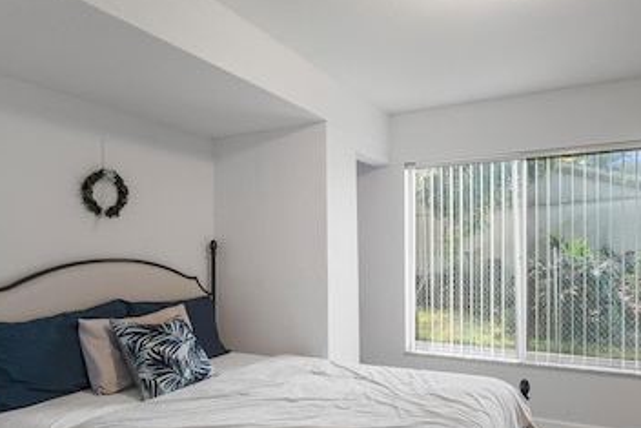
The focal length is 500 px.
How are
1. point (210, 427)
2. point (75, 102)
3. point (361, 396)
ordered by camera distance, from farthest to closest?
1. point (75, 102)
2. point (361, 396)
3. point (210, 427)

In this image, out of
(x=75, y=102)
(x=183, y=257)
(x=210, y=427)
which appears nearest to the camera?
(x=210, y=427)

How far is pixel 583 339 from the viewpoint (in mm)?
3371

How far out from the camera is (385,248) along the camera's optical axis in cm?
424

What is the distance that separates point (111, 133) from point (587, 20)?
2721mm

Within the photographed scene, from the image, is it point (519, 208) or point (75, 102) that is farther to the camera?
point (519, 208)

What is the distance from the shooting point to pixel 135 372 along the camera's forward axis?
2.38m

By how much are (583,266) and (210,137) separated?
9.50 feet

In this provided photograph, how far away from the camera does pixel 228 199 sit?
3794mm

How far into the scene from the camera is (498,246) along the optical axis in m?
3.75

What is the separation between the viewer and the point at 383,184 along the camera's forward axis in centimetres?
429

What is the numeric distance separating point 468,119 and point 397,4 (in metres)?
1.68

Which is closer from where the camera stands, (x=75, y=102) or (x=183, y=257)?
(x=75, y=102)

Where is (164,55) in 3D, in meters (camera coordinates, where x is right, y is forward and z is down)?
(-0.69, 2.38, -0.70)

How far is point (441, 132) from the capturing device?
159 inches

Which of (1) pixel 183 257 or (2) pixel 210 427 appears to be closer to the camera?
(2) pixel 210 427

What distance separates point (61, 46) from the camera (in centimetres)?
231

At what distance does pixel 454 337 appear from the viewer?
12.9 feet

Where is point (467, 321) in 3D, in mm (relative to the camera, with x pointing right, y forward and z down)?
(1194, 3866, 878)

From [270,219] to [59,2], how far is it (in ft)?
6.27

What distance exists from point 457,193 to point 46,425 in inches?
125

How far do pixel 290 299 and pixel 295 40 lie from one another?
65.7 inches

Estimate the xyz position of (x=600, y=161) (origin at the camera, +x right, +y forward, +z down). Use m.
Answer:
(1.99, 3.43, -0.37)
